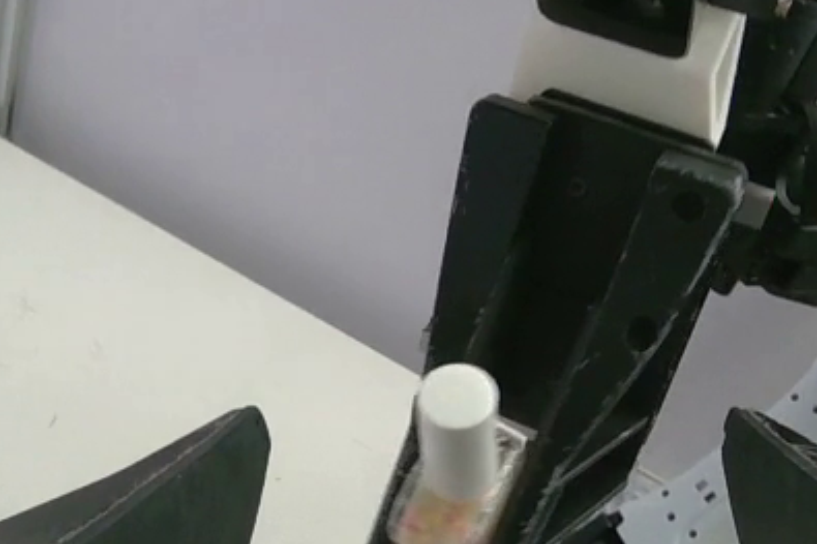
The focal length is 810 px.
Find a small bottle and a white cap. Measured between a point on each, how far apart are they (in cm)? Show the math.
Small bottle: at (447, 505), depth: about 17.5 cm
White cap: at (458, 404), depth: about 15.7 cm
Gap across the image: about 2.4 cm
Depth gap = 17.5 - 15.7 = 1.8 cm
Total distance = sqrt(gap across the image^2 + depth gap^2) = sqrt(2.4^2 + 1.8^2) = 3.0 cm
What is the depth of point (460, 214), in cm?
21.2
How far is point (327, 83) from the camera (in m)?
0.793
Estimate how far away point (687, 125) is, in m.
0.213
